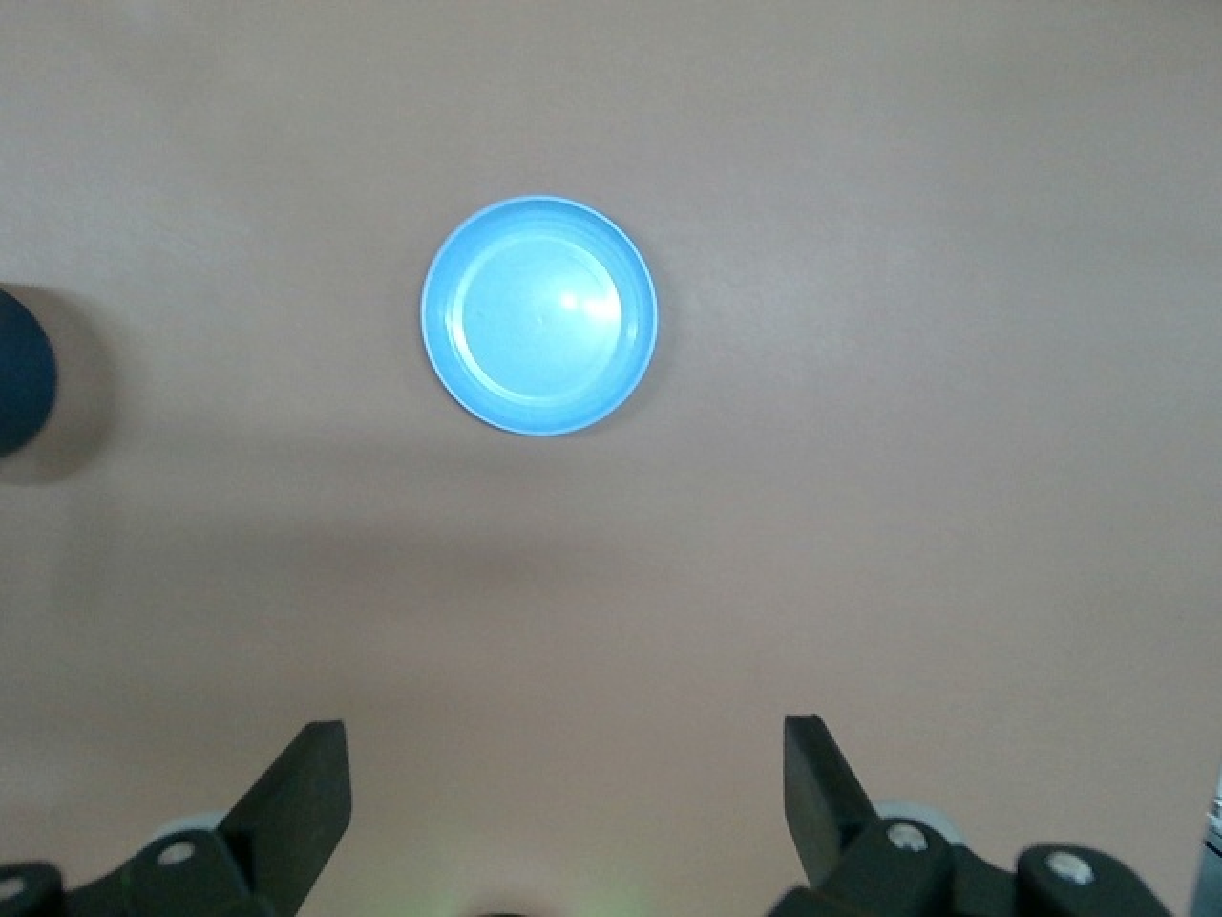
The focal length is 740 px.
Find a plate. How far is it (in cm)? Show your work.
Location: (537, 300)
Opposite edges: (539, 197), (539, 434)
Size in the image = 434 - 197 = 237 px
Real size ~ 19.7 cm
Depth = focal length * real size / size in the image = 740 * 19.7 / 237 = 61.5 cm
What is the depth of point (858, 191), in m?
0.630
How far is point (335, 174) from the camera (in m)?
0.621
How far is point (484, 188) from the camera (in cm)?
62.5
